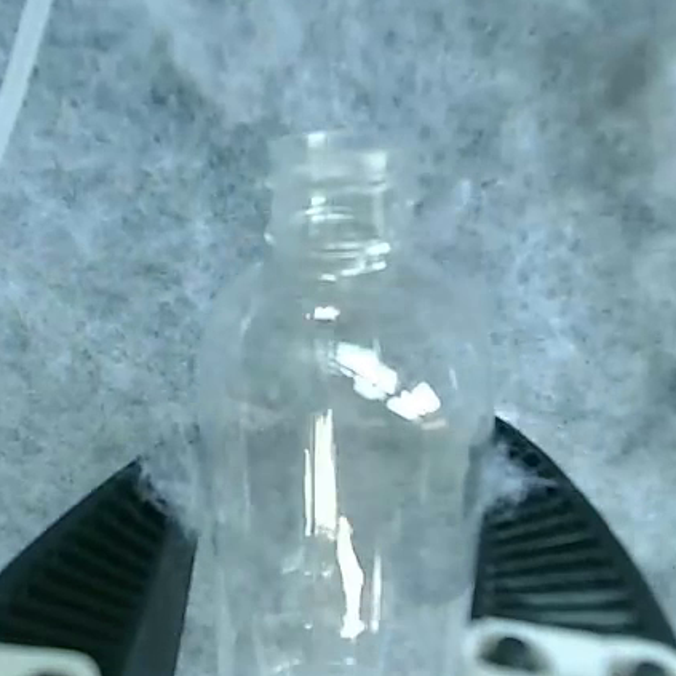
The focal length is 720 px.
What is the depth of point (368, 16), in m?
0.101
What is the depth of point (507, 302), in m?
0.118
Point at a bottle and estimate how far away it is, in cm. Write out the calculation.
Position in the image: (344, 417)
Edge pixels: (200, 427), (491, 427)
Apparent span = 491 - 200 = 291 px
True span ≈ 4.9 cm
Distance from the camera = focal length × true span / apparent span = 720 × 4.9 / 291 = 12.1 cm
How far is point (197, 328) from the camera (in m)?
0.123
